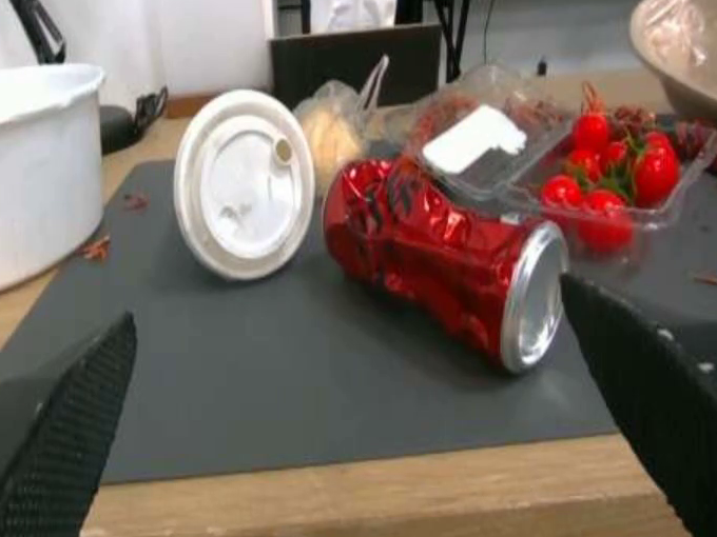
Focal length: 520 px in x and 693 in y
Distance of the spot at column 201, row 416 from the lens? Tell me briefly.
That's 23.3 cm.
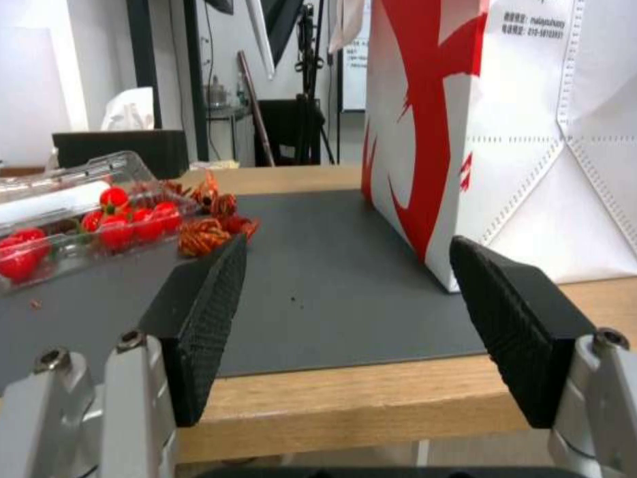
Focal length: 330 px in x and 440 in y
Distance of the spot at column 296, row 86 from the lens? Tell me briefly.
That's 265.1 cm.
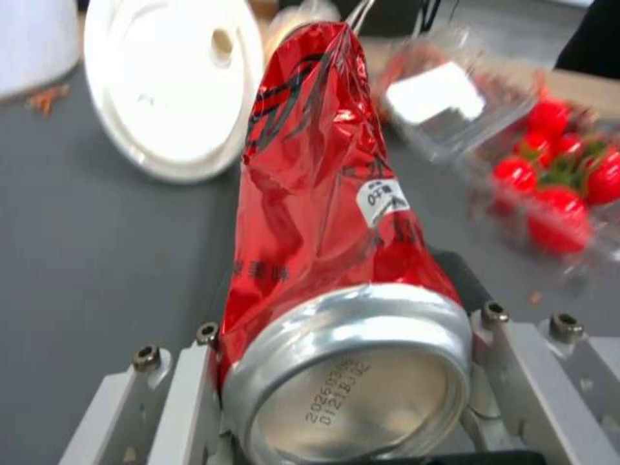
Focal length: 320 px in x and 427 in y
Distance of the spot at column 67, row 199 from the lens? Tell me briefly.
That's 16.8 cm.
